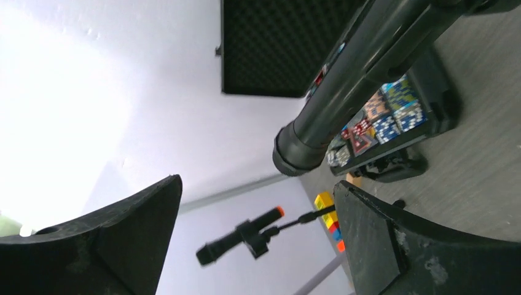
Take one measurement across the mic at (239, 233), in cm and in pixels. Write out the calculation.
Actual size ~ 23.6 cm
Opposite edges: (198, 259), (281, 209)
Size in pixels = sqrt((281 - 198)**2 + (259 - 209)**2) = 97 px
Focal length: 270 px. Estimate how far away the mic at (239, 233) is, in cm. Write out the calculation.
Depth = focal length * actual size / size in pixels = 270 * 23.6 / 97 = 65.7 cm
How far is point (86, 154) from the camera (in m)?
0.690
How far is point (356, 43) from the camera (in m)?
0.151
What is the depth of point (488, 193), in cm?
34.2
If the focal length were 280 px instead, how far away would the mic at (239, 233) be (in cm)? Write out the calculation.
Depth = focal length * actual size / size in pixels = 280 * 23.6 / 97 = 68.1 cm
